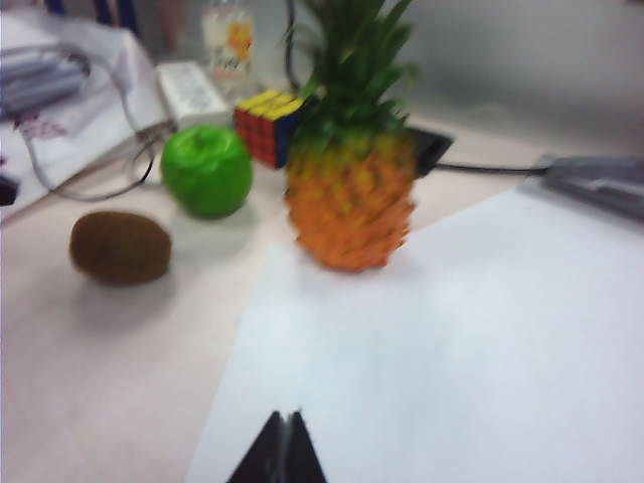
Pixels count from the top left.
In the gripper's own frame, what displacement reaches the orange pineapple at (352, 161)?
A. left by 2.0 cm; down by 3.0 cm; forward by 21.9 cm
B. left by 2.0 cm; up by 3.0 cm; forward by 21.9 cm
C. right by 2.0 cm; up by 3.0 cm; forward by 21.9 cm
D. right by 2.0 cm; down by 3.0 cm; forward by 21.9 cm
D. right by 2.0 cm; down by 3.0 cm; forward by 21.9 cm
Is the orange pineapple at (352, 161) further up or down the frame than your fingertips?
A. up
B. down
A. up
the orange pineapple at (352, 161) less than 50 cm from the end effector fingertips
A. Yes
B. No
A. Yes
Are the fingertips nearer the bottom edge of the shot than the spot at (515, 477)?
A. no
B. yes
A. no
